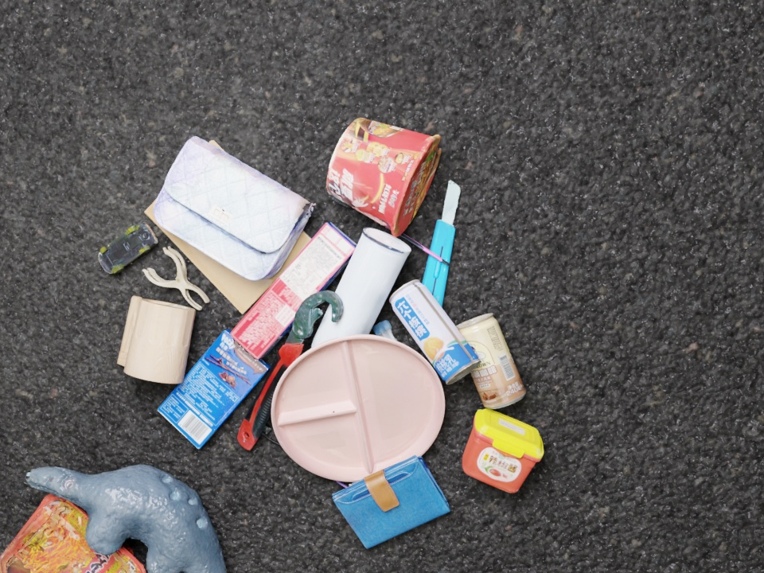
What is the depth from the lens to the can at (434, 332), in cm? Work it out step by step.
Opposite edges: (402, 285), (466, 375)
Real span parallel to the image plane: about 14.3 cm
Span in pixels = sqrt((466 - 402)^2 + (375 - 285)^2) = 110 px
Focal length: about 730 px
Distance = focal length * real span / span in pixels = 730 * 14.3 / 110 = 94.9 cm
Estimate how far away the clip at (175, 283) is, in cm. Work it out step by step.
Opposite edges: (153, 268), (197, 310)
Real span parallel to the image plane: about 8.7 cm
Span in pixels = sqrt((197 - 153)^2 + (310 - 268)^2) = 61 px
Distance = focal length * real span / span in pixels = 730 * 8.7 / 61 = 104.1 cm
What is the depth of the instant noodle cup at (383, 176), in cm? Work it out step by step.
Opposite edges: (437, 134), (392, 234)
Real span parallel to the image plane: about 14.2 cm
Span in pixels = sqrt((437 - 392)^2 + (234 - 134)^2) = 110 px
Distance = focal length * real span / span in pixels = 730 * 14.2 / 110 = 94.2 cm
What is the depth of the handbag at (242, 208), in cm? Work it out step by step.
Opposite edges: (166, 173), (291, 250)
Real span parallel to the image plane: about 19.9 cm
Span in pixels = sqrt((291 - 166)^2 + (250 - 173)^2) = 147 px
Distance = focal length * real span / span in pixels = 730 * 19.9 / 147 = 98.8 cm
